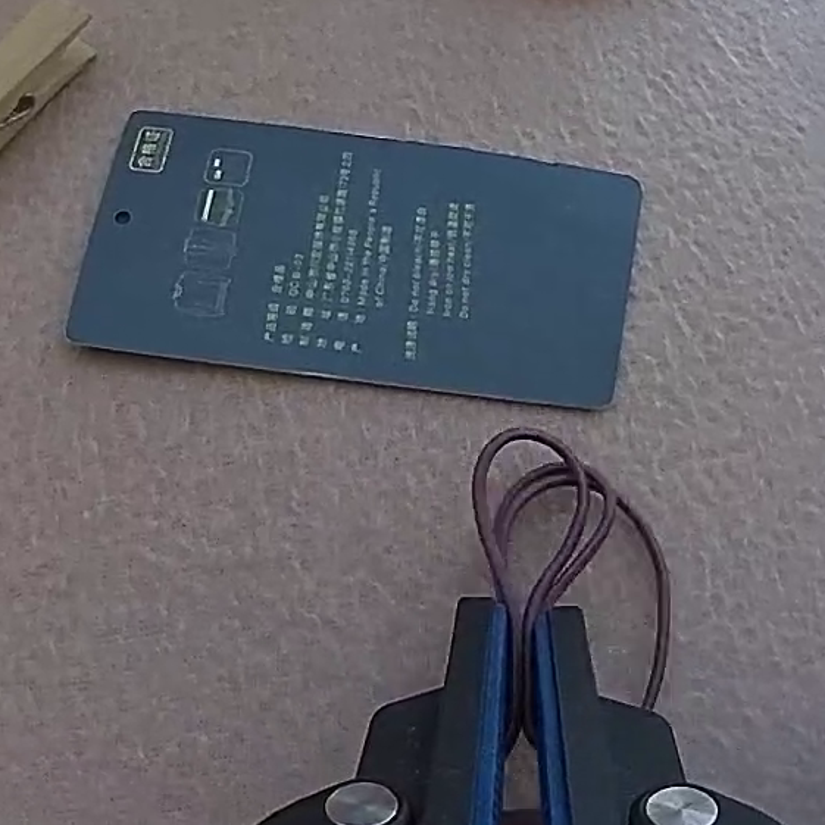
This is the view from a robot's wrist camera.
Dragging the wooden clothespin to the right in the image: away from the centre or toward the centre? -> toward the centre
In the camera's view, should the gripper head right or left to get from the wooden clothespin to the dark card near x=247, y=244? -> right
